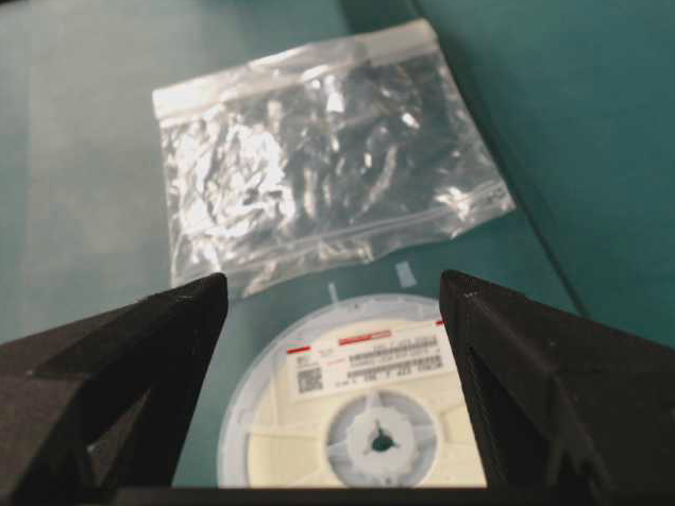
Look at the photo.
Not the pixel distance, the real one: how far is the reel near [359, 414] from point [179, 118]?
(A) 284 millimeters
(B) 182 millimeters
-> A
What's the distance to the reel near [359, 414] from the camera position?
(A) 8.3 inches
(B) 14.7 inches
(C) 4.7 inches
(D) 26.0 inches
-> B
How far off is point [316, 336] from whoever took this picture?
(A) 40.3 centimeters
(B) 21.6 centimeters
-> A
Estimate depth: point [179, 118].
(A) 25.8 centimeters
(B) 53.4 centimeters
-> B
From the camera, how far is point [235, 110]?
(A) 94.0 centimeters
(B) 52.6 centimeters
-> B
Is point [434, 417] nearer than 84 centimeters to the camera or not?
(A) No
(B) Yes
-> B
